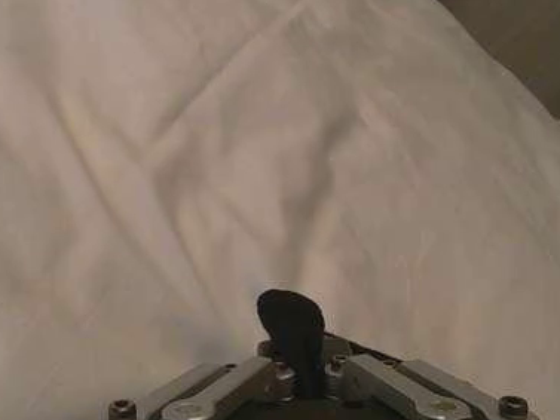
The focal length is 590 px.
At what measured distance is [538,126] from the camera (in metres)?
0.965

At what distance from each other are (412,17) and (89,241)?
85.9 cm

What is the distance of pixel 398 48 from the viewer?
2.418 ft

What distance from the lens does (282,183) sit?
32.6cm

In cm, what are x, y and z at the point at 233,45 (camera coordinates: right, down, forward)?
(-3.1, -10.9, 38.7)

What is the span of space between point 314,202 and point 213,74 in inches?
3.81

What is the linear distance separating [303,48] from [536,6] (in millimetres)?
3093

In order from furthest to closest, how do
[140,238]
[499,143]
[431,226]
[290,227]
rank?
[499,143]
[431,226]
[290,227]
[140,238]

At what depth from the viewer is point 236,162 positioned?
0.310 metres

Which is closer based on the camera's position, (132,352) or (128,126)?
(132,352)

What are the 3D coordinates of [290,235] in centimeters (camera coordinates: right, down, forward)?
(0.5, 1.3, 30.3)

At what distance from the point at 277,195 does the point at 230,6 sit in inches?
7.49

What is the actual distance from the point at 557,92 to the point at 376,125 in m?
3.225

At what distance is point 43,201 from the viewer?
0.672ft

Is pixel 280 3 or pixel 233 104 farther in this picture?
pixel 280 3

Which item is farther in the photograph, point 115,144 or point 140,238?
point 115,144

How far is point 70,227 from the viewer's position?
20.4cm

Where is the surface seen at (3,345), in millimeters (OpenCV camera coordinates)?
(-77, 38, 160)

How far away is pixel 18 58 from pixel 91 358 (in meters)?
0.151

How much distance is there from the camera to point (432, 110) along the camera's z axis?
0.631m

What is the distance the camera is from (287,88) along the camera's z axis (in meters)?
0.397

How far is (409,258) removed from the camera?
0.381m

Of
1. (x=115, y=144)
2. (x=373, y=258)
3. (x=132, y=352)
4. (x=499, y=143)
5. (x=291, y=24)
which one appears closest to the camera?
(x=132, y=352)
